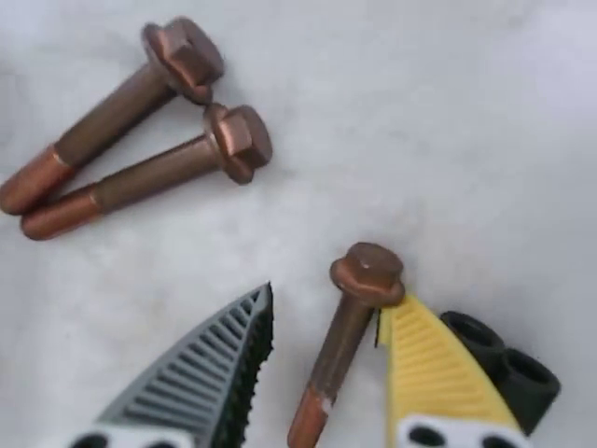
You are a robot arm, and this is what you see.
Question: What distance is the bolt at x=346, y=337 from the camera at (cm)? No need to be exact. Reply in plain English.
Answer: The photo places the bolt at x=346, y=337 at a depth of 12 cm.

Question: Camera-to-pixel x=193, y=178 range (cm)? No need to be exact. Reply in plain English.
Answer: In camera coordinates, pixel x=193, y=178 has a depth of 11 cm.

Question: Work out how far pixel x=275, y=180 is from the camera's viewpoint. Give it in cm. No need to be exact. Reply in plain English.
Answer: Along the camera's viewing axis, pixel x=275, y=180 is 12 cm out.

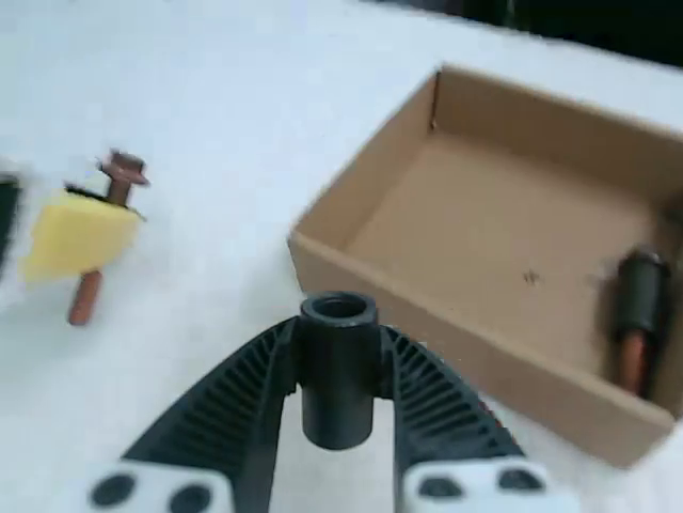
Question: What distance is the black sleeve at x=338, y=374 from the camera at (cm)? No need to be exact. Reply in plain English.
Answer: The photo places the black sleeve at x=338, y=374 at a depth of 12 cm.

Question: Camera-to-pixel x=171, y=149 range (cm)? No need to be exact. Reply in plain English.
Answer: In camera coordinates, pixel x=171, y=149 has a depth of 33 cm.

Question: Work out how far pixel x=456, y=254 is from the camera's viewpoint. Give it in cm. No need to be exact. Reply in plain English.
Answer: Along the camera's viewing axis, pixel x=456, y=254 is 25 cm out.

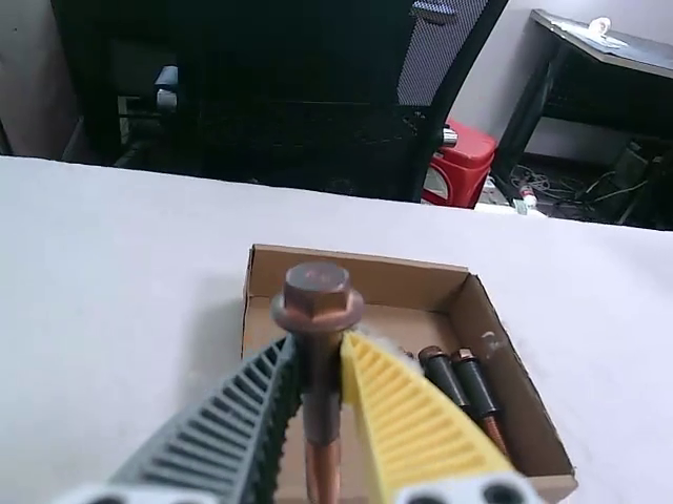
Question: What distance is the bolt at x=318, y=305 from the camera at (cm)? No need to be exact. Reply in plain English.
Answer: The photo places the bolt at x=318, y=305 at a depth of 11 cm.

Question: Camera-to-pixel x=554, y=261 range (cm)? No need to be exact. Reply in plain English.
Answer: In camera coordinates, pixel x=554, y=261 has a depth of 46 cm.

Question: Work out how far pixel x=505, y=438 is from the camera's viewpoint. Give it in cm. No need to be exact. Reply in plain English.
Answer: Along the camera's viewing axis, pixel x=505, y=438 is 27 cm out.

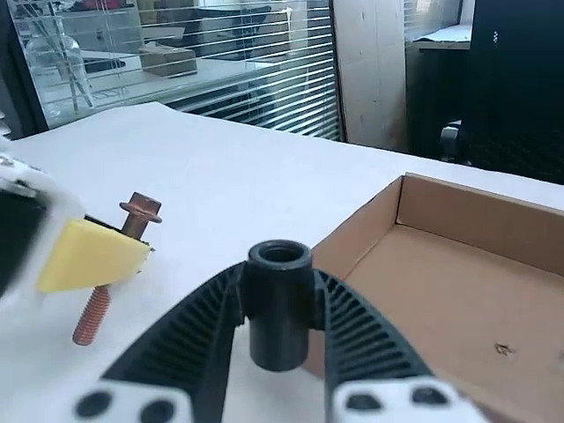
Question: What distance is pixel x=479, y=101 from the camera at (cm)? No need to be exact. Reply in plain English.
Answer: The photo places pixel x=479, y=101 at a depth of 66 cm.

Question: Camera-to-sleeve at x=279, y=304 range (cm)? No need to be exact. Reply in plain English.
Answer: In camera coordinates, the sleeve at x=279, y=304 has a depth of 12 cm.

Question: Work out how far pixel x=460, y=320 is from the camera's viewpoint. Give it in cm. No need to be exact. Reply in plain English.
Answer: Along the camera's viewing axis, pixel x=460, y=320 is 22 cm out.

